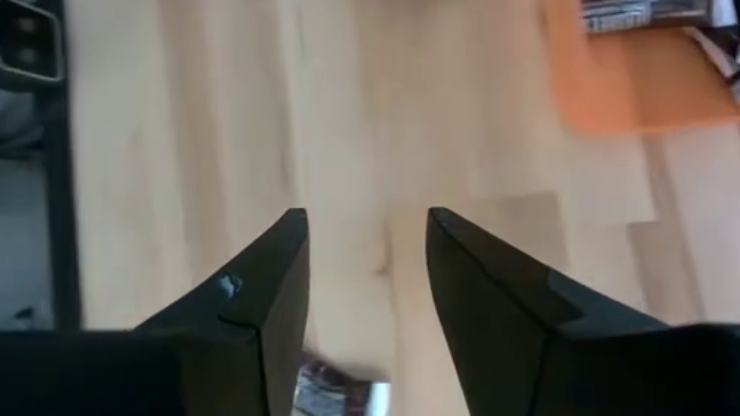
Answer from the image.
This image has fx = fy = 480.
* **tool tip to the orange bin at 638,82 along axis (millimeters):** 140
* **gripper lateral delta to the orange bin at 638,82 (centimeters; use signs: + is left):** -14
